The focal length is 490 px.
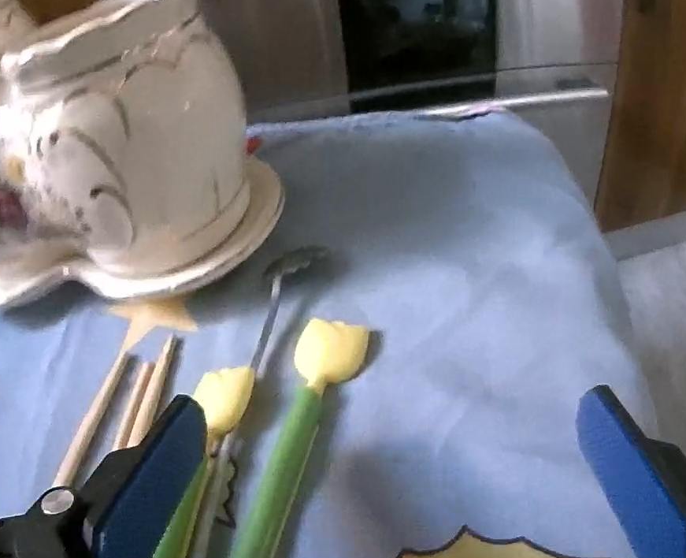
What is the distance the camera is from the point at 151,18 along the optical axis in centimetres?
12.8

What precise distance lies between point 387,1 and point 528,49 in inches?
7.71

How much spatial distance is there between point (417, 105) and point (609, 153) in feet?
1.115

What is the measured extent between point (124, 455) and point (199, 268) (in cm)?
9.8

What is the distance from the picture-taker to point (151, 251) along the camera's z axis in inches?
6.73

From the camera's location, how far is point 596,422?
9.8 centimetres

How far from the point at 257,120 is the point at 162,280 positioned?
41.6 centimetres

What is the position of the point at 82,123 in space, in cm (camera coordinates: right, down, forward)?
(-8.2, -4.7, 13.0)

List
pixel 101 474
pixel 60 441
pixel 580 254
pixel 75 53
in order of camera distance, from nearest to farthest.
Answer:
pixel 101 474 → pixel 75 53 → pixel 60 441 → pixel 580 254

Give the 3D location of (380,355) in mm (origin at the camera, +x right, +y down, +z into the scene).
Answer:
(12, 26, 163)

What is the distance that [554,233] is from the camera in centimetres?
19.0

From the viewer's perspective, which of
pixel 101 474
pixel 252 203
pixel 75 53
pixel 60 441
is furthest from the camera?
pixel 252 203

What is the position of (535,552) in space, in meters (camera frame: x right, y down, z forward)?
(0.048, 0.073, 0.105)

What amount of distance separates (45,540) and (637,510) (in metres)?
0.106

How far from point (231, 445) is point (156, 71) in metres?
0.120

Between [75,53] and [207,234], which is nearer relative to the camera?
[75,53]

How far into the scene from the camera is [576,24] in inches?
20.19

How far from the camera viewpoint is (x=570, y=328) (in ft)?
0.508

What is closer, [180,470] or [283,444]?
[180,470]

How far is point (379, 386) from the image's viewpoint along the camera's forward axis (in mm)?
154

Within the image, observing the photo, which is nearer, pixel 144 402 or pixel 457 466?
pixel 457 466

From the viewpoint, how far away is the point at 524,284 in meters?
0.174

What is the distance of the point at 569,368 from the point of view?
0.144 m
